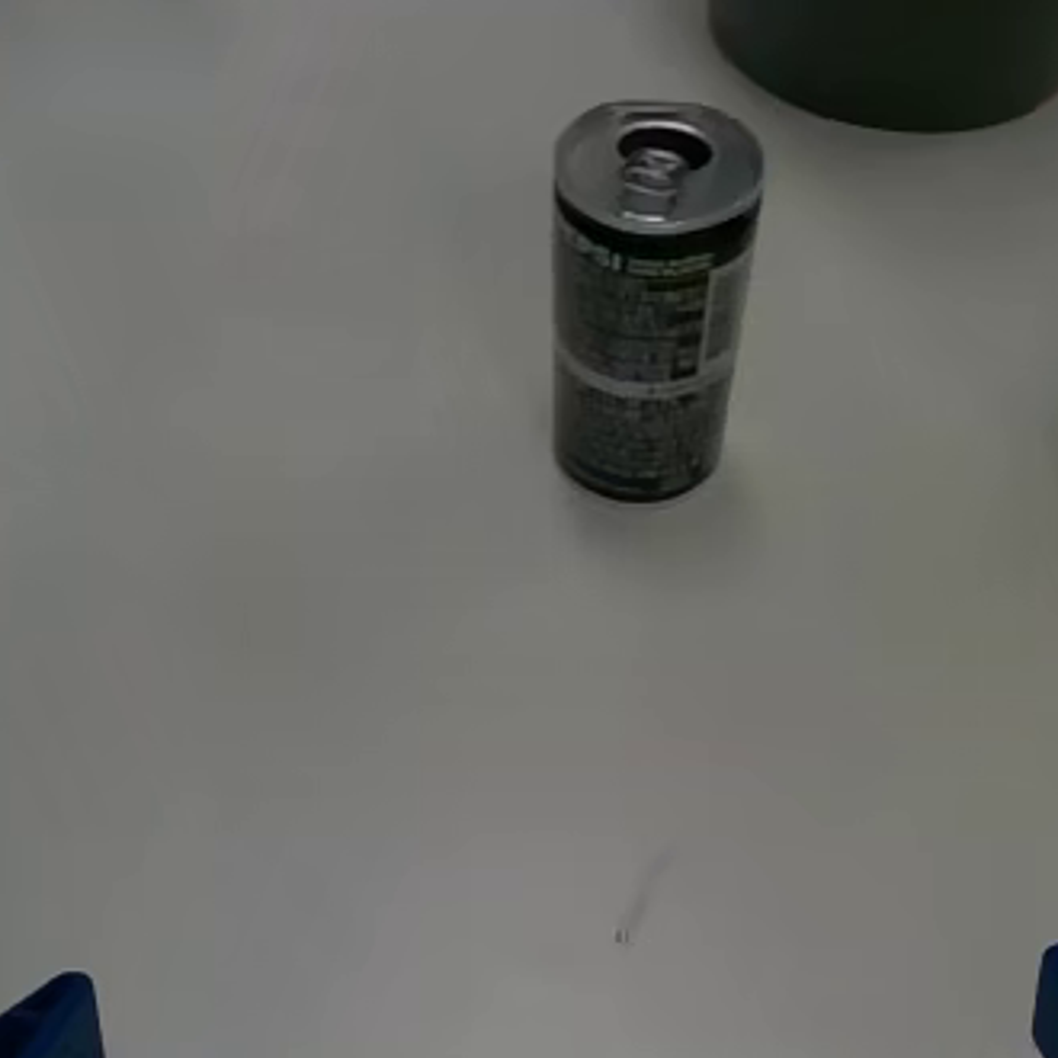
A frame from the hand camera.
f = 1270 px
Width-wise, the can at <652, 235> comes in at 1.9 inches.
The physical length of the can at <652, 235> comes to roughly 4.3 inches.
